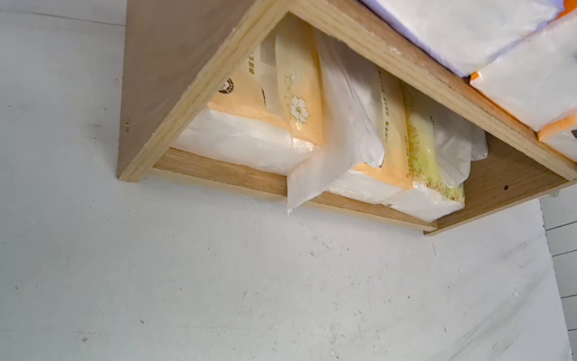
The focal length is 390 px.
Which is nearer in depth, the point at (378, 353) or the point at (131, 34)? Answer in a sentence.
Weighing the point at (378, 353) against the point at (131, 34) for camera distance, the nearer is the point at (131, 34).

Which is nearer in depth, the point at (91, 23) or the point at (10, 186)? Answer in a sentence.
Weighing the point at (91, 23) against the point at (10, 186) for camera distance, the nearer is the point at (10, 186).

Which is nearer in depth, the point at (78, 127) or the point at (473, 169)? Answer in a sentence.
Weighing the point at (78, 127) against the point at (473, 169) for camera distance, the nearer is the point at (78, 127).

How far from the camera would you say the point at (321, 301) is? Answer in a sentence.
The distance between the lens and the point at (321, 301) is 12.4 inches.

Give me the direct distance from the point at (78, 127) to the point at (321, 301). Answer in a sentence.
Measured in 3D, the distance from the point at (78, 127) to the point at (321, 301) is 7.8 inches.

